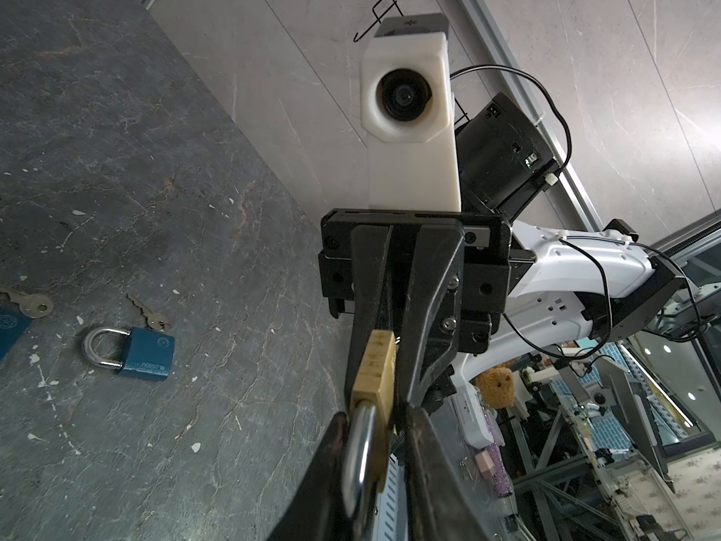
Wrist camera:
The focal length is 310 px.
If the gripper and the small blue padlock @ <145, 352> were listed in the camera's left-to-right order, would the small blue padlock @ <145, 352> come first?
Yes.
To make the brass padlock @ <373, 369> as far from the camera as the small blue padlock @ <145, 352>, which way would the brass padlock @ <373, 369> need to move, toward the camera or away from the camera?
Away from the camera.
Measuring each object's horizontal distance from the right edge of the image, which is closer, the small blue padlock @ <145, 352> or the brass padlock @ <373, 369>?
The brass padlock.
